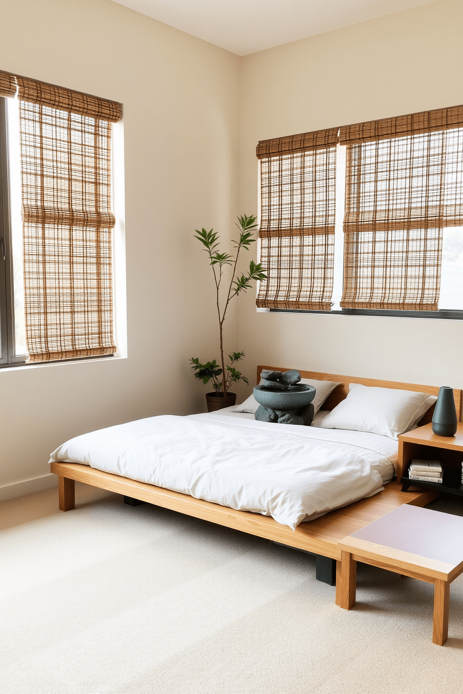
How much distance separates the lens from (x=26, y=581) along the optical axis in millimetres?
2521

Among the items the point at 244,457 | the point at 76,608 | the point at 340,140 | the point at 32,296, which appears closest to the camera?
the point at 76,608

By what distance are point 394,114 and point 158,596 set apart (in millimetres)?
3316

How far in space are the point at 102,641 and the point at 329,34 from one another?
13.3ft

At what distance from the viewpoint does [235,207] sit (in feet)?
15.9

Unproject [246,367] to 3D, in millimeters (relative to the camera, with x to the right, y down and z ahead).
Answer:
(121, 167, 4938)

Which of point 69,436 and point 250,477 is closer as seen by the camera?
point 250,477

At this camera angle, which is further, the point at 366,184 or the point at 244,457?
the point at 366,184

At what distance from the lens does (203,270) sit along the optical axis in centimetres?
463

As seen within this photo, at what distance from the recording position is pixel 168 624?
2.19 metres

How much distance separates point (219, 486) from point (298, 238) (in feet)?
8.00

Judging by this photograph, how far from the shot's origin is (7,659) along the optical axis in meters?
1.98

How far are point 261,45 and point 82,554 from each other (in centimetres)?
380

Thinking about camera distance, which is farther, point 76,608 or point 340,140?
point 340,140

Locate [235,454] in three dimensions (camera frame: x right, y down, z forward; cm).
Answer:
(2, 53, 296)

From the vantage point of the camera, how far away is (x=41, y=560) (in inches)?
107

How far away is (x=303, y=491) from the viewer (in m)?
2.46

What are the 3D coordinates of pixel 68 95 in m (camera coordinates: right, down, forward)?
(-1.00, -1.54, 3.66)

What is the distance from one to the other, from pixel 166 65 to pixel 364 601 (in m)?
3.65

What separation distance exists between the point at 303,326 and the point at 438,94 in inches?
70.8

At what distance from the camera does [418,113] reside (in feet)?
12.8

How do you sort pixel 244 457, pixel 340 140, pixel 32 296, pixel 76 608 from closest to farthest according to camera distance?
1. pixel 76 608
2. pixel 244 457
3. pixel 32 296
4. pixel 340 140

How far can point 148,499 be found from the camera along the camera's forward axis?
2.92 metres
